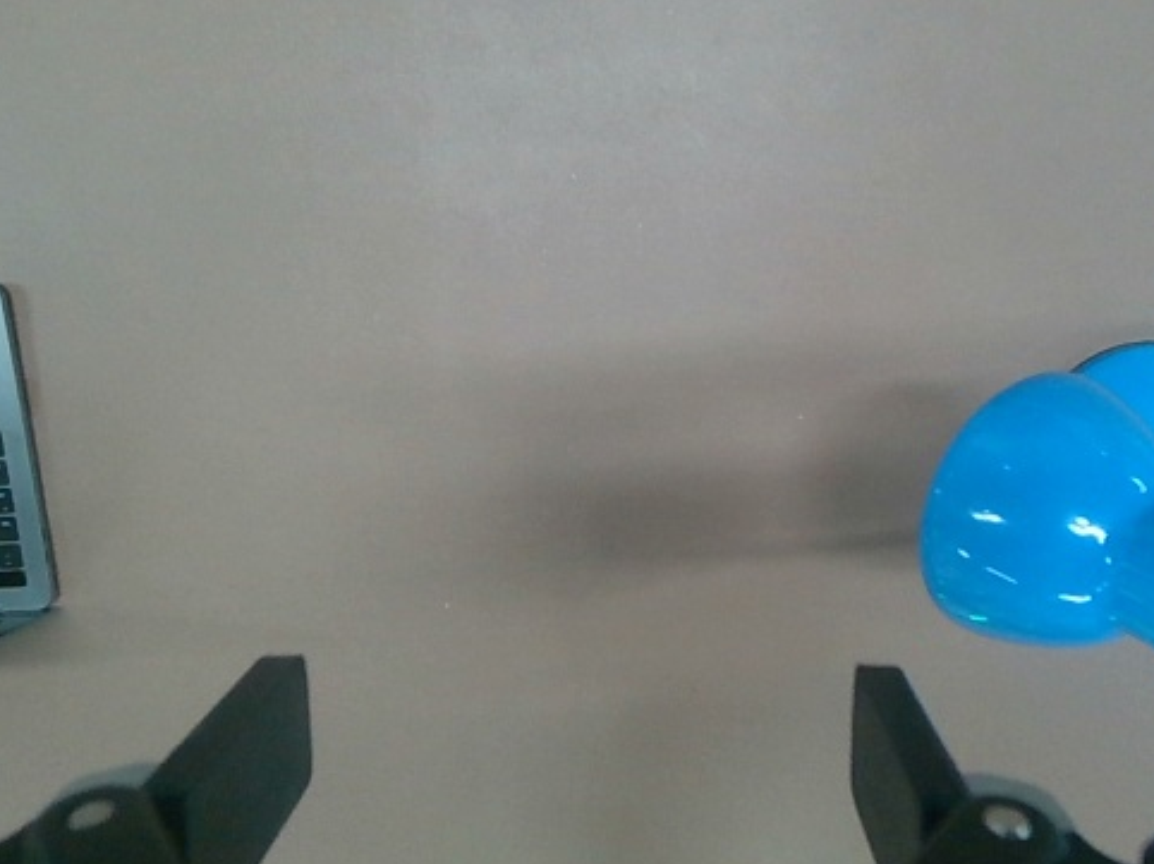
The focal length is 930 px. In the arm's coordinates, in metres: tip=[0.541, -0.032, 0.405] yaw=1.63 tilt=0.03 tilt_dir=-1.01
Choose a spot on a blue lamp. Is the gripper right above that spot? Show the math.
Blue lamp: pixel (1078, 522)
Going straight down, the gripper lands at: (643, 356)
Gap right in the image: about 0.163 m
Gap up in the image: about -0.029 m
Image right, in the arm's axes = (cos(yaw), sin(yaw)) = (cos(1.63), sin(1.63)) = (-0.059, 0.998)
Image up, in the arm's axes = (-sin(yaw), cos(yaw)) = (-0.998, -0.059)
Move = gap right * image right + gap up * image up = 0.163 * (-0.059, 0.998) + (-0.029) * (-0.998, -0.059) = (0.019, 0.164) m
New position = tip + move = (0.541, -0.032) + (0.019, 0.164) = (0.560, 0.132) m
Length of the move = sqrt(0.019^2 + 0.164^2) = 0.165 m
Lined up (within 0.02 m)? 0.165 >= 0.02, so no
